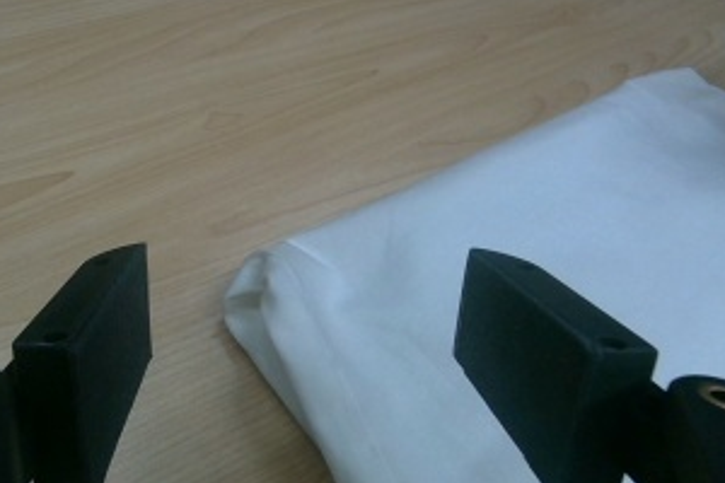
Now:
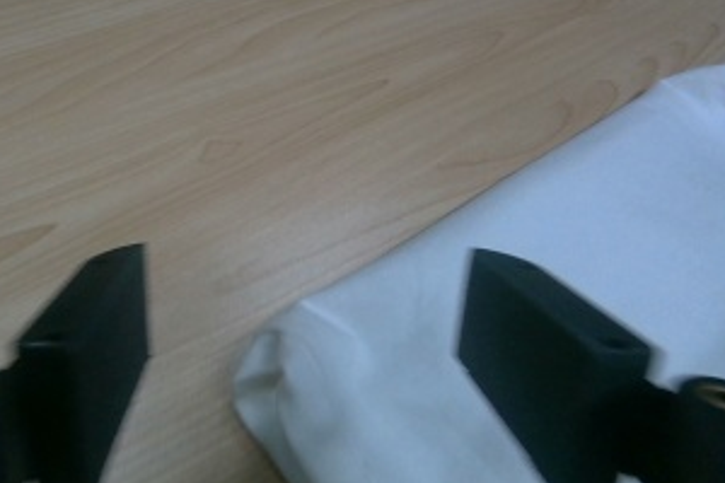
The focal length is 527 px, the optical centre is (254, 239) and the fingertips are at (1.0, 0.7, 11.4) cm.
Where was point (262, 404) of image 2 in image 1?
[249, 319]
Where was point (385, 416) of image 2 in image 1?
[358, 331]
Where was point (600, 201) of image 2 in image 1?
[562, 173]
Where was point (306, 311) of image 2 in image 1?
[291, 246]
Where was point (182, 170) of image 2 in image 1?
[188, 134]
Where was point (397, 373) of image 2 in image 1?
[372, 298]
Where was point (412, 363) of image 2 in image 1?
[383, 291]
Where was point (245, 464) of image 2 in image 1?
[232, 370]
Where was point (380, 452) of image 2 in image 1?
[352, 358]
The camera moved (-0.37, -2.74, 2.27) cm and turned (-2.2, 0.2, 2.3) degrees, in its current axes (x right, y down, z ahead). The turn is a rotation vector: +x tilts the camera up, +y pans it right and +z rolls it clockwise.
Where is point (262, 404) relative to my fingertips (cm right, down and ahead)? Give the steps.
Match in image 1: (249, 319)
Lens distortion: small
Without the rotation = (249, 319) rotated by (2.2, -0.2, -2.3) degrees = (250, 299)
Shift in y = 299 - 404 = -105 px
Pixels from centre = 299 - 239 = 60 px
Depth = (focal length × move down - pixels from centre × move ahead) / shift = (527 × (-2.74) - 60 × 2.27) / (-105) = (-1443.98 - 136.2) / (-105) = -1580.18 / (-105) = 15.0 cm
Right of the camera = (x - centre x) × depth / focal length = (262 - 254) × 15.0 / 527 = 0.2 cm
Down from the camera = (y - centre y) × depth / focal length = (404 - 239) × 15.0 / 527 = 4.7 cm
From the fingertips = (right, down, depth) - fingertips = (0.2, 4.7, 15.0) - (1.0, 0.7, 11.4) = (-0.8, 4.0, 3.6) cm
Would the fingertips close on that exact spot? no
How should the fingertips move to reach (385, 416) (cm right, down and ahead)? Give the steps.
Match in image 1: (358, 331)
Lens distortion: small
Without the rotation = (358, 331) rotated by (2.2, -0.2, -2.3) degrees = (359, 306)
Shift in y = 306 - 416 = -110 px
Pixels from centre = 306 - 239 = 67 px
Depth = (focal length × move down - pixels from centre × move ahead) / shift = (527 × (-2.74) - 67 × 2.27) / (-110) = (-1443.98 - 152.09) / (-110) = -1596.07 / (-110) = 14.5 cm
Right of the camera = (x - centre x) × depth / focal length = (385 - 254) × 14.5 / 527 = 3.6 cm
Down from the camera = (y - centre y) × depth / focal length = (416 - 239) × 14.5 / 527 = 4.9 cm
From the fingertips = (right, down, depth) - fingertips = (3.6, 4.9, 14.5) - (1.0, 0.7, 11.4) = (2.6, 4.2, 3.1) cm
Would the fingertips close on that exact spot? no
